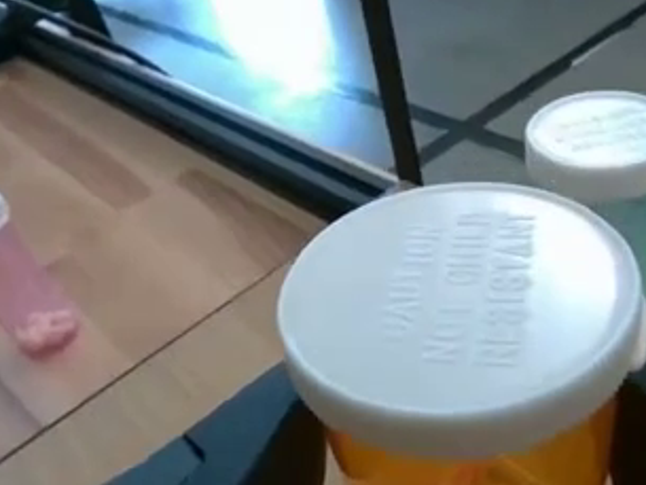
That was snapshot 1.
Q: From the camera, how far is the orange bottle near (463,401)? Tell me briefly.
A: Looks like 0.069 m.
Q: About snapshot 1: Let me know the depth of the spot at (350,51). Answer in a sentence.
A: The depth is 2.479 m.
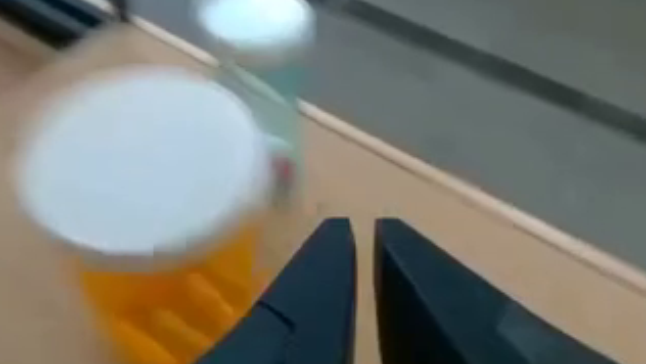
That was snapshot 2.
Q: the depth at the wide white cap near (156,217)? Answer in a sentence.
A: I'd say 0.117 m.
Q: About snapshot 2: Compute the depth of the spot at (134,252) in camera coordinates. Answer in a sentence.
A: The camera is 0.113 m from the spot at (134,252).
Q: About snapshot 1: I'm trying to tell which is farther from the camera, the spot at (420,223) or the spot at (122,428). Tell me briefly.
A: The spot at (122,428), by depth.
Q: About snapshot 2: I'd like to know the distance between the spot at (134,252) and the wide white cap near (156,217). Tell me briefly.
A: Approximately 0.007 m.
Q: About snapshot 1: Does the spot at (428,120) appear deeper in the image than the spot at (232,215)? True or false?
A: true
